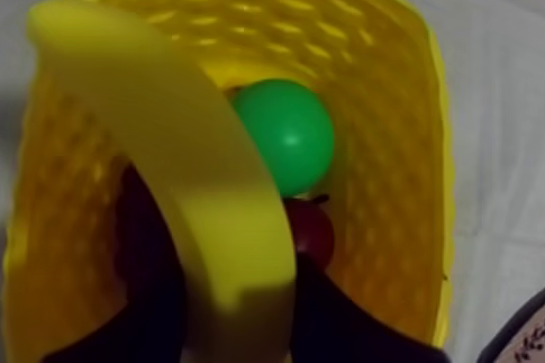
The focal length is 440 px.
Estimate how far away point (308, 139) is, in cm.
25.6
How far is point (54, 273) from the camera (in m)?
0.19
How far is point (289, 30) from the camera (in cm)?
28.3
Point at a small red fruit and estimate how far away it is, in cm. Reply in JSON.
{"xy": [311, 230], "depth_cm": 24.6}
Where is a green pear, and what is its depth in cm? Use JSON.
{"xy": [287, 134], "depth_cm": 25.3}
